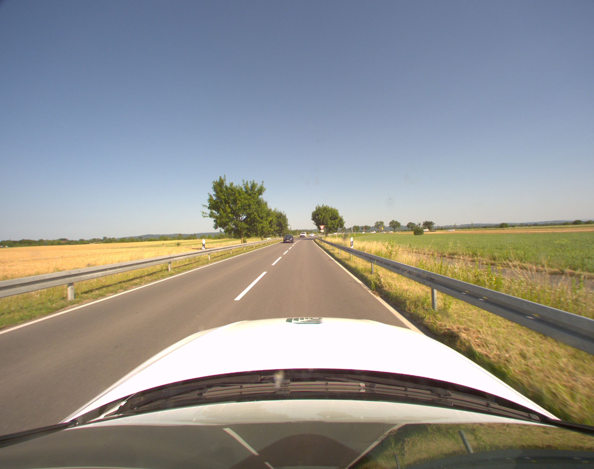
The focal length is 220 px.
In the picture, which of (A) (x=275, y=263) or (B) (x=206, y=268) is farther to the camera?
(A) (x=275, y=263)

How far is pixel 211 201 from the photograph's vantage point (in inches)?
1152

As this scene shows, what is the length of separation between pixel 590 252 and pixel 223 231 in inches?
1254

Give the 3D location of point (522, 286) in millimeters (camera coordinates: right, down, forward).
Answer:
(5305, 1257, 5325)

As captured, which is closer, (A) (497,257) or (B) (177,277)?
(B) (177,277)

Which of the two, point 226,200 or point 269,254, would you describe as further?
point 226,200

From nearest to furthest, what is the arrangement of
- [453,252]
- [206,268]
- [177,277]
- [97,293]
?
[97,293] → [177,277] → [206,268] → [453,252]

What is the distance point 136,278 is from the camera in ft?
26.2

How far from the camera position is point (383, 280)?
23.3ft

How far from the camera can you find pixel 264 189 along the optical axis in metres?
33.3

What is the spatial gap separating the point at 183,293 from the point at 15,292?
2.93 metres

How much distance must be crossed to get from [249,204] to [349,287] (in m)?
27.4

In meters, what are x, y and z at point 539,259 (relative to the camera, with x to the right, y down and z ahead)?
(10.87, 1.17, 10.15)

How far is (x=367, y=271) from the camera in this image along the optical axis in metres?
8.56

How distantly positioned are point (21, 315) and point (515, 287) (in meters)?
9.88

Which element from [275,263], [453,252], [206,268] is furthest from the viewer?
[453,252]

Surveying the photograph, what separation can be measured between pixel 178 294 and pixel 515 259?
47.7 ft

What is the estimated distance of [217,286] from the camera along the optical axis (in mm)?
6586

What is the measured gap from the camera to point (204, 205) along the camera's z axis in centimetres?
3181

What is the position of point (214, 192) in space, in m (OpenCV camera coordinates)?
(-12.04, -5.65, 30.94)

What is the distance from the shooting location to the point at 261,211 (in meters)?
30.7

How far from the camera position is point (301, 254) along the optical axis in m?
16.2

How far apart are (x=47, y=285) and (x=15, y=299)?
266 centimetres
